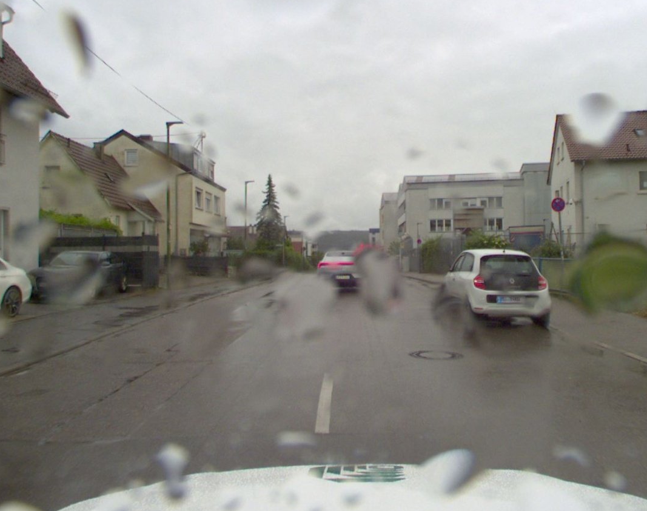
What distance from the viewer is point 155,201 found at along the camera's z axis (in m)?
38.8

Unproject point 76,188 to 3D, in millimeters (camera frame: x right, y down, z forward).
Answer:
(-12813, -3454, 31059)

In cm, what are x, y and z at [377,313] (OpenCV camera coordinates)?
(126, 129, 1353)

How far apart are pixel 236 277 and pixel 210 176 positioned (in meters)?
13.4

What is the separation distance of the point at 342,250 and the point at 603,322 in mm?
11226

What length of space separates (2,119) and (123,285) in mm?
6161

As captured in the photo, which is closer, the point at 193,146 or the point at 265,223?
the point at 193,146

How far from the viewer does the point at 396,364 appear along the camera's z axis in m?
7.65

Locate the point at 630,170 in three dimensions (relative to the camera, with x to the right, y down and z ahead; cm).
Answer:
(1887, -516, 3522)

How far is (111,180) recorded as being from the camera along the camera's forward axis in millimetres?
34155

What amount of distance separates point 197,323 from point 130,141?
29.8 meters

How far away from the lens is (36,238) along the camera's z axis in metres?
19.7

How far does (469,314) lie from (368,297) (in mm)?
6744

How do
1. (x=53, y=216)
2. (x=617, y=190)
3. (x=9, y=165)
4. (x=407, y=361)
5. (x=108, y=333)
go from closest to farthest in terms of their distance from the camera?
(x=407, y=361), (x=108, y=333), (x=9, y=165), (x=53, y=216), (x=617, y=190)

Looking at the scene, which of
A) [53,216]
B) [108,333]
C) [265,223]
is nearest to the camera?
[108,333]

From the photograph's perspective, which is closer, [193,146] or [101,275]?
[101,275]

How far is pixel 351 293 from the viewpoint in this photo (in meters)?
20.5

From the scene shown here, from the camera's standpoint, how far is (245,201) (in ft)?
126

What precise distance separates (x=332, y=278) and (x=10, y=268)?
1037 cm

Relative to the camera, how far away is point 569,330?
10.9 m

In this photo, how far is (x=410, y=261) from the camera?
58800mm

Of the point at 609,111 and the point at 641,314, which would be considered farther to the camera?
the point at 609,111

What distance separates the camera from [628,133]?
37.3m
